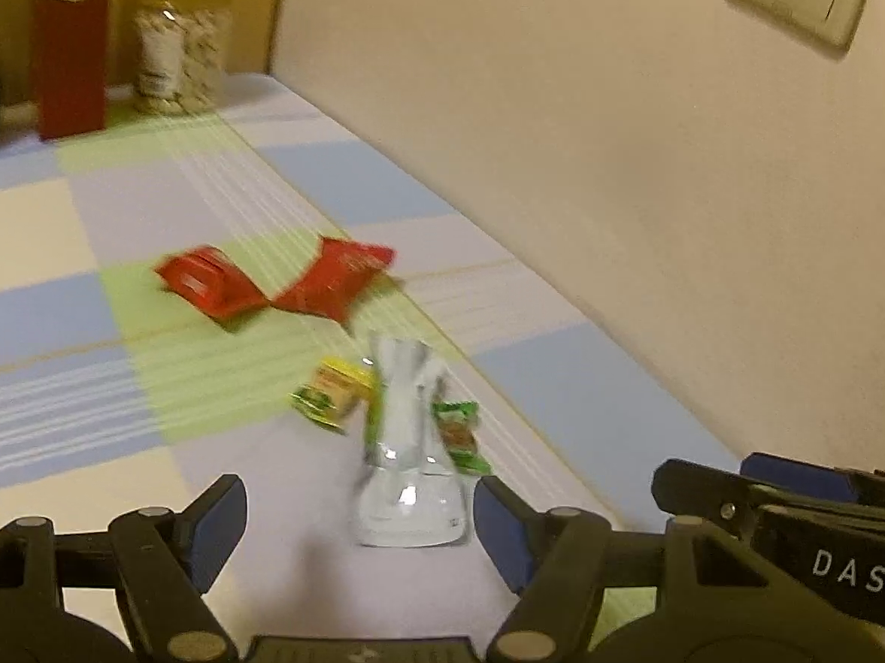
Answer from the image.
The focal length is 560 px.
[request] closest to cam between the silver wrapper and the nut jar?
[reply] The silver wrapper.
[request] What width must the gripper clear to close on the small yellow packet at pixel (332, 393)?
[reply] 0.027 meters.
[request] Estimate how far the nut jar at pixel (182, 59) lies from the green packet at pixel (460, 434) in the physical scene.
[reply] 0.446 meters.
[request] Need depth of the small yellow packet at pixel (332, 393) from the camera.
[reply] 0.271 meters.
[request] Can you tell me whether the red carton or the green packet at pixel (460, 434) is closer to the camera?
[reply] The green packet.
